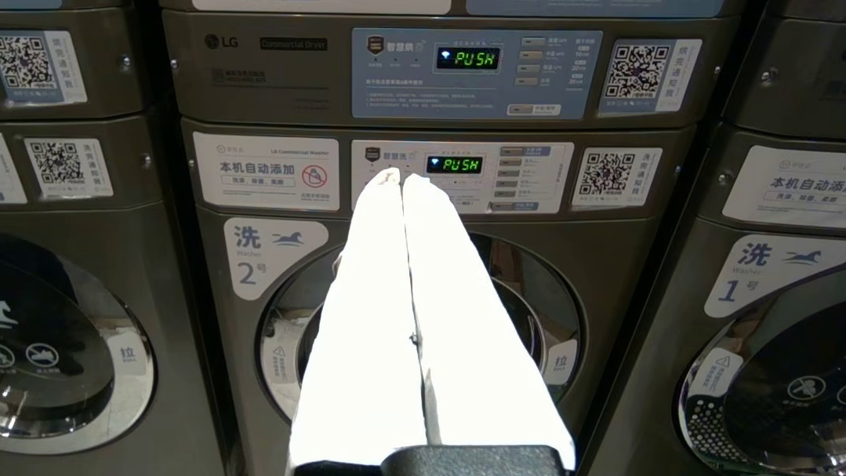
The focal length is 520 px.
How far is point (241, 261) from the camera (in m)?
0.757
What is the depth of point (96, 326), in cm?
84.6
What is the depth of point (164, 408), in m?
0.962
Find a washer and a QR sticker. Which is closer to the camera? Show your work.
Washer: at (30, 371), depth ≈ 91.7 cm
QR sticker: at (69, 163), depth ≈ 67.8 cm
Compare the depths: 67.8 < 91.7
Closer: QR sticker
